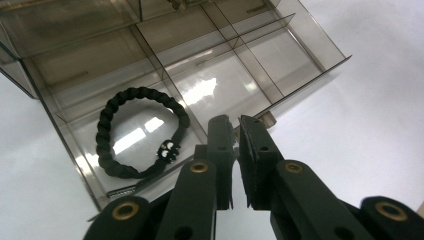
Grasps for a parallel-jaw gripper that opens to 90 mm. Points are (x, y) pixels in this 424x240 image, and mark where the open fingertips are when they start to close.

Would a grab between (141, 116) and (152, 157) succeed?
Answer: No

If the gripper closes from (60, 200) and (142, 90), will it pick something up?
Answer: No

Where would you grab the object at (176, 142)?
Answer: [[133, 84], [162, 196]]

